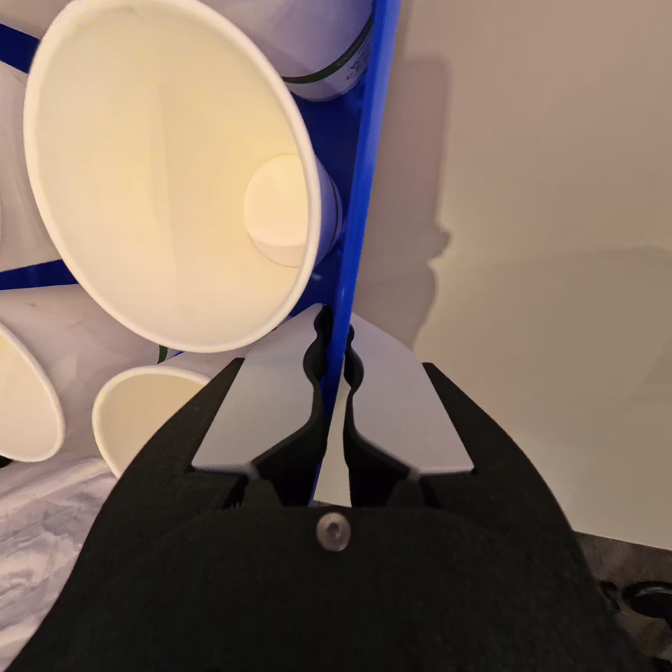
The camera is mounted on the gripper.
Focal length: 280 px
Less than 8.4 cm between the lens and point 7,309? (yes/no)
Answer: No.
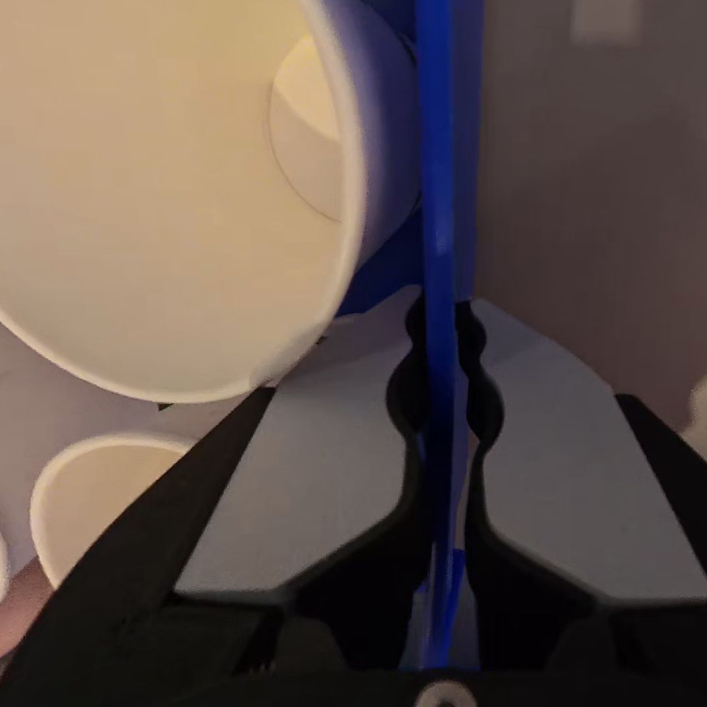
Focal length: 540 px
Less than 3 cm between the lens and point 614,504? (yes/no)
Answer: No.
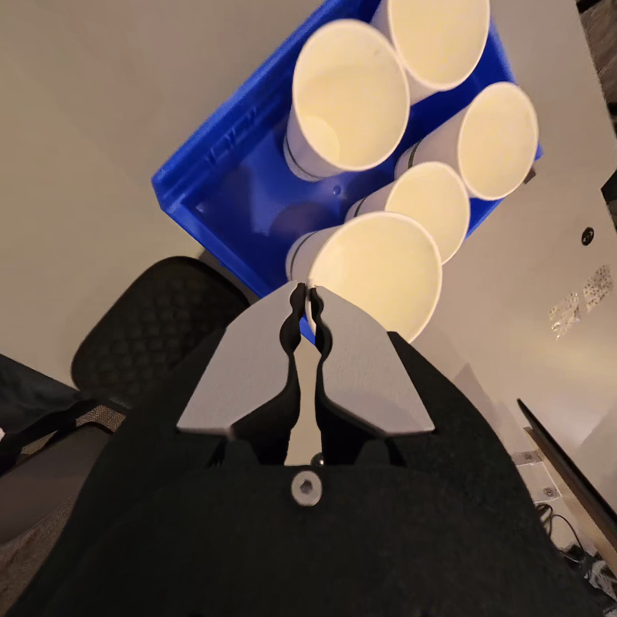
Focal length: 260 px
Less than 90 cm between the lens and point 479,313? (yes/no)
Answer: Yes.
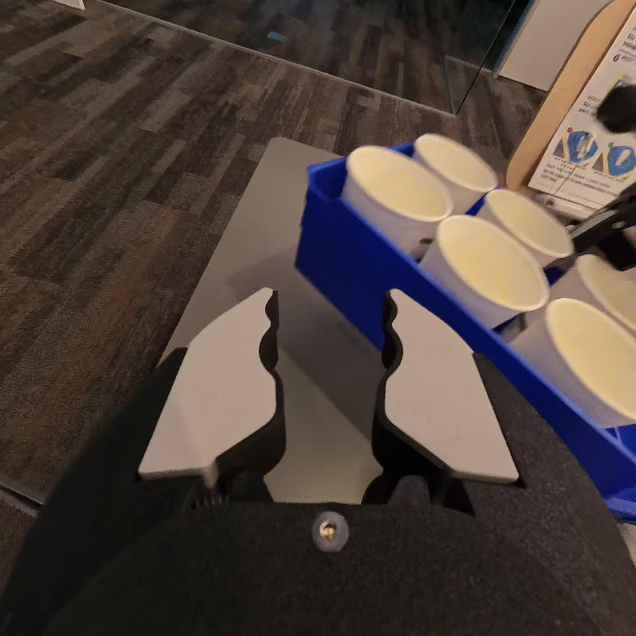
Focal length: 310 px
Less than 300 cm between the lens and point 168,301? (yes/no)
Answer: Yes.
